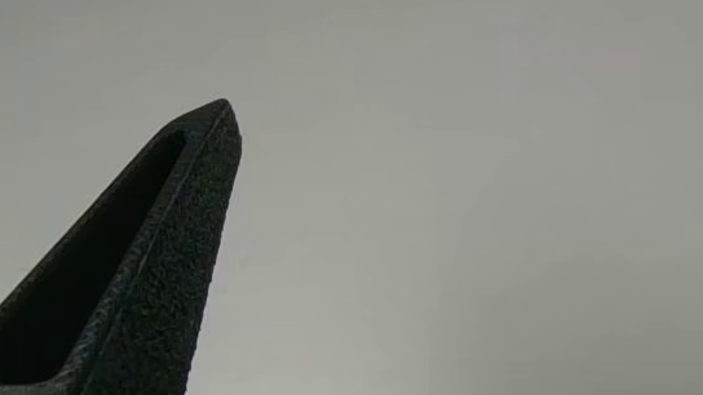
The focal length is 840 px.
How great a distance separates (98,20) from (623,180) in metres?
0.264

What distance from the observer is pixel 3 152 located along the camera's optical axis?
36.3 centimetres

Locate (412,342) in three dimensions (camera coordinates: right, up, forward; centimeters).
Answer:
(2.0, -4.4, 25.6)

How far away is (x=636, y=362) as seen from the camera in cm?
23.2

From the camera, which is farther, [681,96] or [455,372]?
[681,96]

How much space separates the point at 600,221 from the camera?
0.269 metres

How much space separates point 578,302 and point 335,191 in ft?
0.325

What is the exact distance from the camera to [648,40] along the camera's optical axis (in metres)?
0.324

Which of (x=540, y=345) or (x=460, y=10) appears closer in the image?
(x=540, y=345)

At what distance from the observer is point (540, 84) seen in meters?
0.320

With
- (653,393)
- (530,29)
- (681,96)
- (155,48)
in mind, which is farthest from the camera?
(155,48)

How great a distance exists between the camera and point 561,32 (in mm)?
340

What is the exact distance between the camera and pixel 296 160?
0.321m

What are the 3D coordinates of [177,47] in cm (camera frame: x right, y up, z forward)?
(-7.5, 6.8, 38.9)

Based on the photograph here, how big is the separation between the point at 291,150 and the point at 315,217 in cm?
3.9

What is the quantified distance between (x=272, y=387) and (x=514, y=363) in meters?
0.072

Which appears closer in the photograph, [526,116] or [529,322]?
[529,322]

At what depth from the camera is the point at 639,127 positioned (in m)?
0.293

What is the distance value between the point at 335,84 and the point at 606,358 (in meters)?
0.166

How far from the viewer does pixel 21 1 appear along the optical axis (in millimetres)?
441

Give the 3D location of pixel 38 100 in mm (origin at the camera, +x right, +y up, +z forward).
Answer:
(-130, 42, 382)

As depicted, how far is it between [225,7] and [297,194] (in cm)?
13.4

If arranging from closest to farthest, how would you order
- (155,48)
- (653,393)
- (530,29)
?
(653,393)
(530,29)
(155,48)
